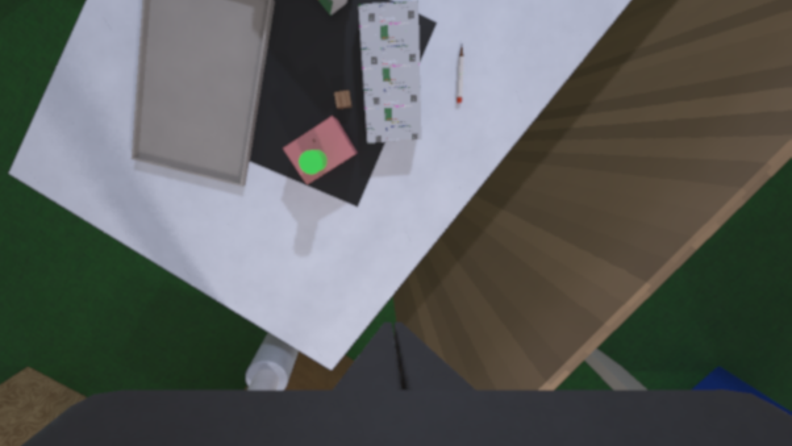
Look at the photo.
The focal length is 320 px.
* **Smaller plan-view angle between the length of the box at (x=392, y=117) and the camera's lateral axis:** 87 deg
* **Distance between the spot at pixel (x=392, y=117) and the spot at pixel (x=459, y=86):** 0.139 meters
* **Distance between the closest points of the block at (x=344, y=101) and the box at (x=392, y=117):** 0.025 meters
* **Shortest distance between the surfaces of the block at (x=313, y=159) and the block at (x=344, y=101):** 0.019 meters
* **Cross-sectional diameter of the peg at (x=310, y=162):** 0.034 meters
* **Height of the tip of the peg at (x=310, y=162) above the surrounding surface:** 0.054 meters
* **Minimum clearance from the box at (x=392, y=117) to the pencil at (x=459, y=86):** 0.071 meters
